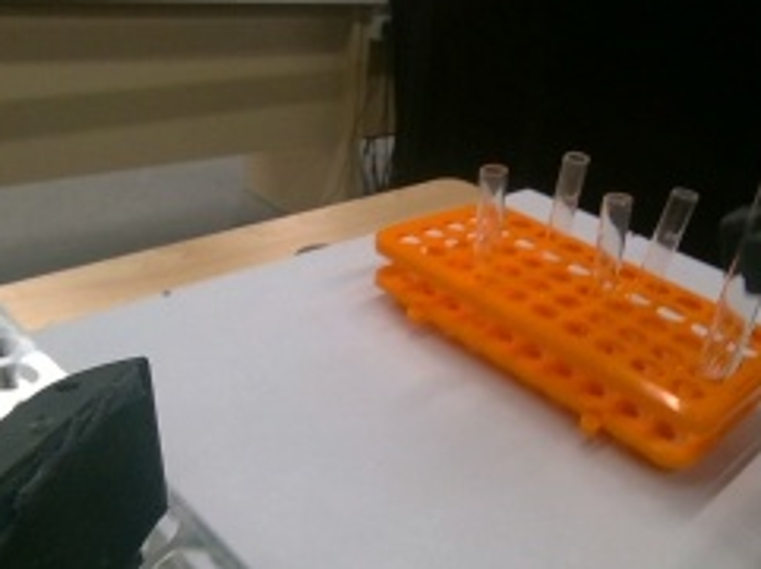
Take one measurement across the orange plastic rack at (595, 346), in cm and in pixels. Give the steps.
Actual size ≈ 24.1 cm
Edges: (376, 240), (746, 411)
Size in the image = sqrt((746 - 376)^2 + (411 - 240)^2) = 408 px
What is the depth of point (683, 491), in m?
0.352
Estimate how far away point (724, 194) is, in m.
1.139
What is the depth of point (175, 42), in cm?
150.3
